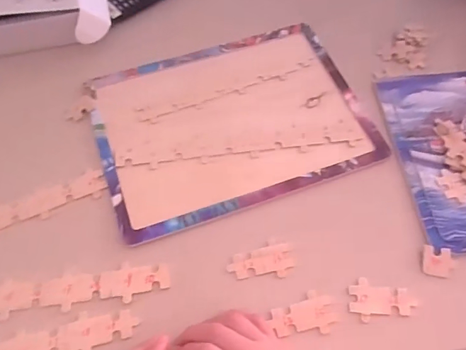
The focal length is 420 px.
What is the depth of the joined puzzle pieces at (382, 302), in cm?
38.0
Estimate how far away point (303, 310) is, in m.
0.37
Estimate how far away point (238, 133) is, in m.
0.47
